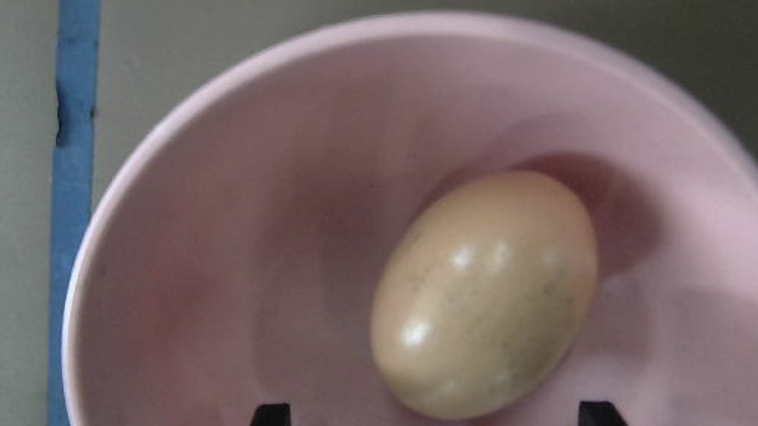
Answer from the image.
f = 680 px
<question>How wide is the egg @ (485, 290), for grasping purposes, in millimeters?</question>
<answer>approx. 41 millimeters</answer>
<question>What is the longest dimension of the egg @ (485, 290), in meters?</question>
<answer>approx. 0.058 meters</answer>
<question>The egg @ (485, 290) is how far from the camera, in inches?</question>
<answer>approx. 5.3 inches</answer>
